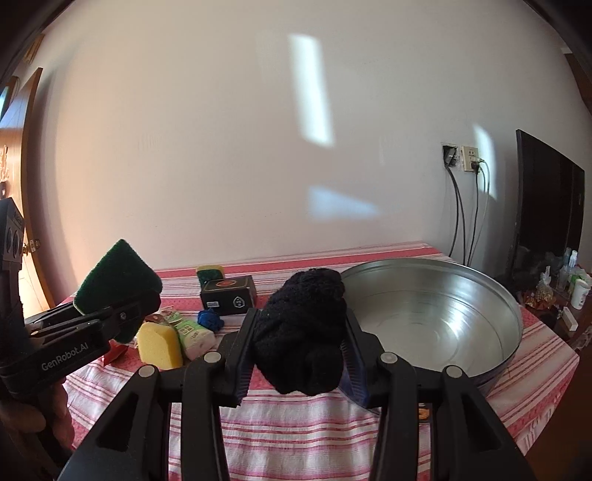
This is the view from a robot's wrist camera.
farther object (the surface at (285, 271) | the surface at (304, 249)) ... The surface at (304, 249)
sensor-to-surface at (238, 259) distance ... 614 mm
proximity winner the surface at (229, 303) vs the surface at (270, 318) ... The surface at (270, 318)
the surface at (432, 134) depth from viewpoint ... 515 mm
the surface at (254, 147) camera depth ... 519 mm
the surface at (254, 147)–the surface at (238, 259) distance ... 304 mm
